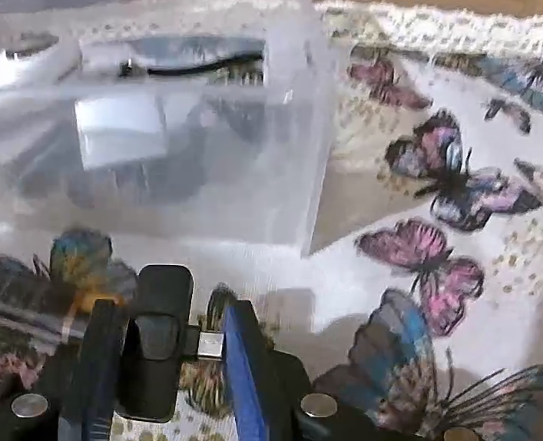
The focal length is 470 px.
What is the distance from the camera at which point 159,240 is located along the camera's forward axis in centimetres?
18.7

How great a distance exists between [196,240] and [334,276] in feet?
0.185

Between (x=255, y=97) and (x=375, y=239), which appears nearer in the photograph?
(x=255, y=97)

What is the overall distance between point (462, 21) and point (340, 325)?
0.832 ft

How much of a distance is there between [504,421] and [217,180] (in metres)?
0.127

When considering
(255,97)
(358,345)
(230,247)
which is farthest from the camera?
(230,247)

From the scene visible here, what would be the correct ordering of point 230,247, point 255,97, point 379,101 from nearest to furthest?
point 255,97, point 230,247, point 379,101

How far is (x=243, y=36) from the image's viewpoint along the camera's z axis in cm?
30.4

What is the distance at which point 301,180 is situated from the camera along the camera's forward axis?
16.3 cm

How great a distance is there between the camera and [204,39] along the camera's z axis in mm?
300

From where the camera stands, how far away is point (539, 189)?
0.218m

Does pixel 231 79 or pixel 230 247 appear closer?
pixel 230 247

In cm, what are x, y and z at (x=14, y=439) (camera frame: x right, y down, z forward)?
(-3.9, 3.6, 6.3)

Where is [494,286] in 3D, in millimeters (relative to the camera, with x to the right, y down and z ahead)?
(92, 27, 178)

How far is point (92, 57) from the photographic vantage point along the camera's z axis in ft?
0.948

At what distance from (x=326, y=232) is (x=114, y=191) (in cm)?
8.7

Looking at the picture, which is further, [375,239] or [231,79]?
[231,79]

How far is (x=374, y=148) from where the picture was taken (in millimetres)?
232

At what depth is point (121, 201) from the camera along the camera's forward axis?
0.569 feet

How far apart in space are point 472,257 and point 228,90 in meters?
0.124

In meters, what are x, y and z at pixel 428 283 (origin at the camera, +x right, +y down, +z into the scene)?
(0.063, 0.025, 0.180)

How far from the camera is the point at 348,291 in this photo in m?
0.177

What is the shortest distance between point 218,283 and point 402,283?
71 mm
